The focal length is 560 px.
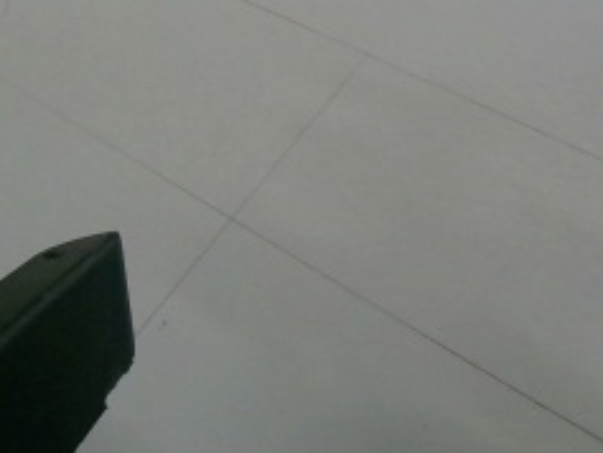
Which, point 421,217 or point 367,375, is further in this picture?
point 421,217

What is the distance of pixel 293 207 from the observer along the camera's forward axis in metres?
0.206

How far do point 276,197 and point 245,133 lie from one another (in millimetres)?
33

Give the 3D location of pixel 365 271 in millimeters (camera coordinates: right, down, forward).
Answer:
(22, 15, 191)

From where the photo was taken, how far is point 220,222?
0.207 m

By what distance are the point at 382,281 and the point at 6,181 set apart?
0.505 ft

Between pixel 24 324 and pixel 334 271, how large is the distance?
13.3 centimetres

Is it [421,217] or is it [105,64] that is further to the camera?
[105,64]

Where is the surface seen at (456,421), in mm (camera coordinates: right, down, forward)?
(47, 59, 165)

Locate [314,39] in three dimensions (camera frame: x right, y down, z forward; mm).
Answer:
(6, -82, 241)

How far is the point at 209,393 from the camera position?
0.180 meters

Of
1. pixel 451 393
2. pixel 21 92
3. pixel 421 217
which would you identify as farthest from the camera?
pixel 21 92

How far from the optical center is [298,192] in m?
0.208

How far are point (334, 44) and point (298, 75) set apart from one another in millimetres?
22

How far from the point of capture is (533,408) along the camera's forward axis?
163 mm

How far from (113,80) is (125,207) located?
0.065m

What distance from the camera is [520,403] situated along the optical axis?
164 millimetres

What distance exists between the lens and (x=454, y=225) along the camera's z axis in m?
0.193

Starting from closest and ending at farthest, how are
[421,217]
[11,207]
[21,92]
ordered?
[421,217] < [11,207] < [21,92]

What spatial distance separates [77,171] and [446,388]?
161 millimetres

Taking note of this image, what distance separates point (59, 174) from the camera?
0.744 ft

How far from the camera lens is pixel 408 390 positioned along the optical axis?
0.561 ft

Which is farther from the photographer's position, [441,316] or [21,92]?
[21,92]
